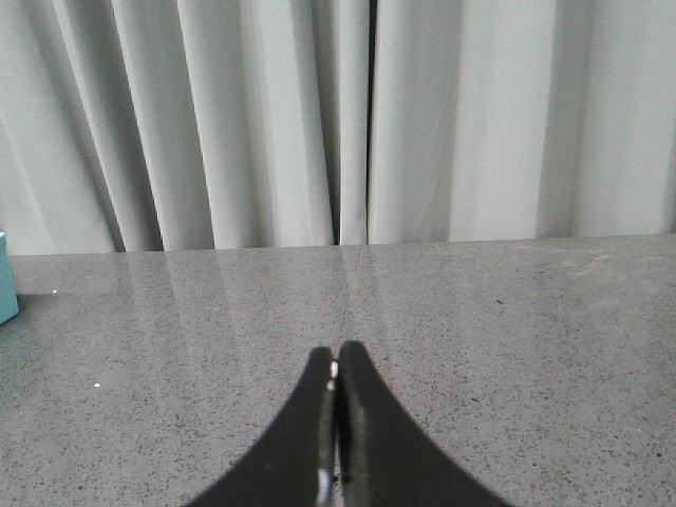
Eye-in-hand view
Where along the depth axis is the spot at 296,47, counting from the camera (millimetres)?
676 millimetres.
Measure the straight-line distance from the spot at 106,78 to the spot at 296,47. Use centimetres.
29 centimetres.
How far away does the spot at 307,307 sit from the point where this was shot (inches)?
23 inches.
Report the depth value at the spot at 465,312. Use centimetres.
55 centimetres.
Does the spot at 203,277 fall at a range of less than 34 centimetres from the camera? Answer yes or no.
No.
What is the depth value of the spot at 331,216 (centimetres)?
77 centimetres.
